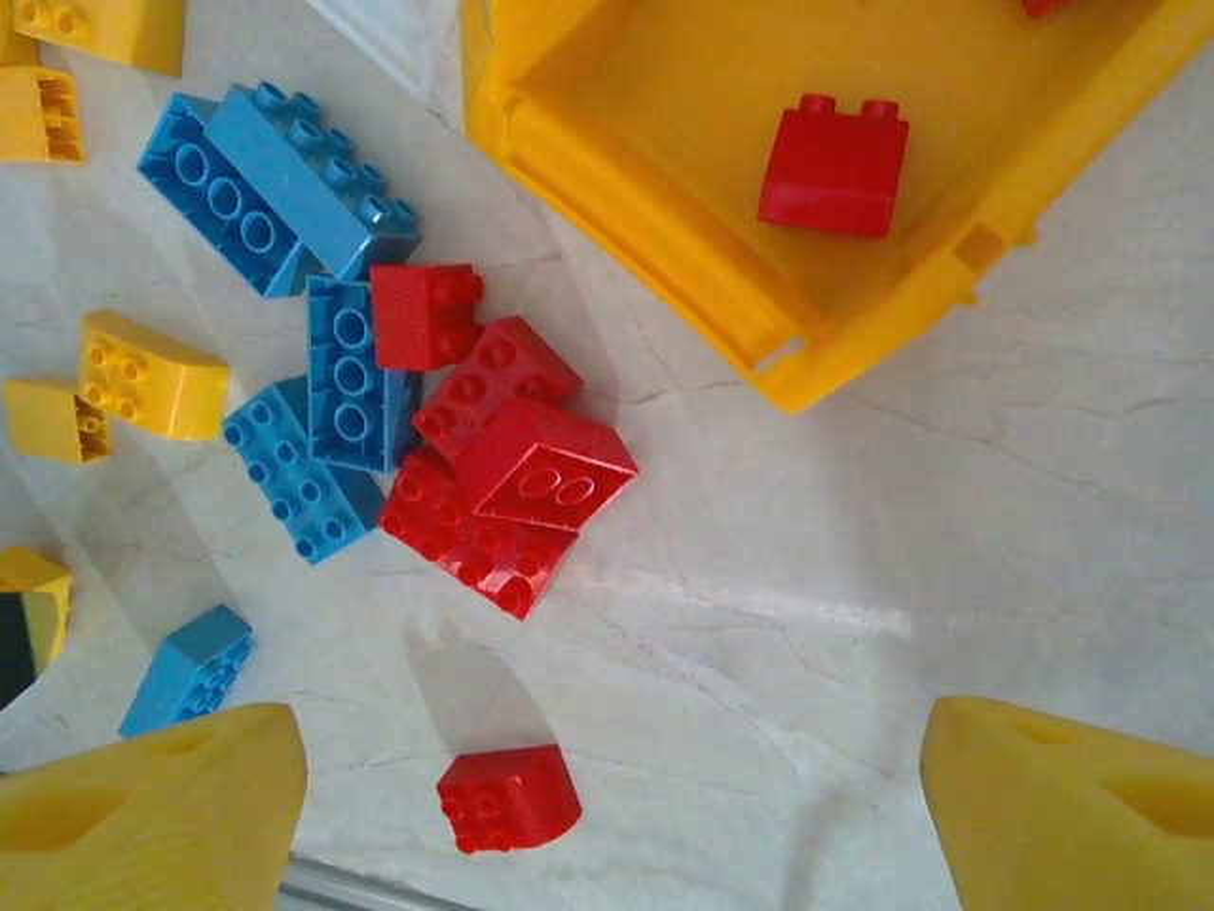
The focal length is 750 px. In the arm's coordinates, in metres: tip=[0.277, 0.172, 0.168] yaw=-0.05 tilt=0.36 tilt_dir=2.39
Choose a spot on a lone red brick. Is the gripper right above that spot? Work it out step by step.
Lone red brick: at (507, 798)
Where the gripper would land: (741, 458)
Gap right in the image ≈ -0.081 m
Gap up in the image ≈ -0.133 m
Image right, in the arm's axes = (cos(yaw), sin(yaw)) = (cos(-0.05), sin(-0.05)) = (0.999, -0.050)
Image up, in the arm's axes = (-sin(yaw), cos(yaw)) = (0.050, 0.999)
Move = gap right × image right + gap up × image up = -0.081 × (0.999, -0.050) + (-0.133) × (0.050, 0.999) = (-0.088, -0.129) m
Goal = tip + move = (0.277, 0.172) + (-0.088, -0.129) = (0.189, 0.043) m
Distance to move = √((-0.088)² + (-0.129)²) = 0.156 m
Lined up (within 0.02 m)? 0.156 ≥ 0.02, so no
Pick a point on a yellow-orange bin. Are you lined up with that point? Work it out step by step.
Yellow-orange bin: at (626, 209)
Where the gripper would land: (741, 458)
Gap right in the image ≈ -0.026 m
Gap up in the image ≈ 0.074 m
Image right, in the arm's axes = (cos(yaw), sin(yaw)) = (cos(-0.05), sin(-0.05)) = (0.999, -0.050)
Image up, in the arm's axes = (-sin(yaw), cos(yaw)) = (0.050, 0.999)
Move = gap right × image right + gap up × image up = -0.026 × (0.999, -0.050) + 0.074 × (0.050, 0.999) = (-0.022, 0.075) m
Goal = tip + move = (0.277, 0.172) + (-0.022, 0.075) = (0.255, 0.247) m
Distance to move = √((-0.022)² + 0.075²) = 0.078 m
Lined up (within 0.02 m)? 0.078 ≥ 0.02, so no
